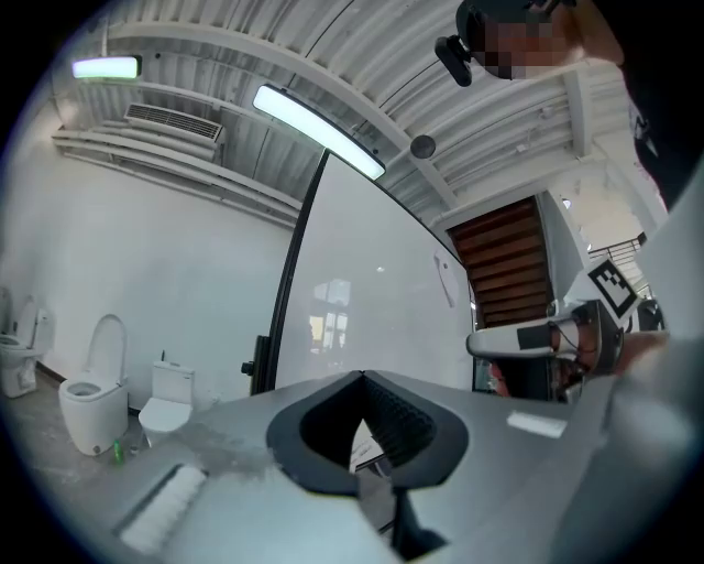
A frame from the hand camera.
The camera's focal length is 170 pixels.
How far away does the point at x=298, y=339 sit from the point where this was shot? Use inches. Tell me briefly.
11.1 inches, roughly.
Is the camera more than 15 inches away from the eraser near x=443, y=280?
yes
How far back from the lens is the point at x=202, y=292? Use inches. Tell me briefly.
Around 53.1 inches.
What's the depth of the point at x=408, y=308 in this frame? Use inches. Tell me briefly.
Somewhere near 20.5 inches.
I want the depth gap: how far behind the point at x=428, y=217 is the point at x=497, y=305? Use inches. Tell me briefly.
Close to 14.8 inches.
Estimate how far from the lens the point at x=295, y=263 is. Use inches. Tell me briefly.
Approximately 12.1 inches.
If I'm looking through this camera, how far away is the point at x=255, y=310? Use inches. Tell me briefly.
Approximately 66.4 inches.
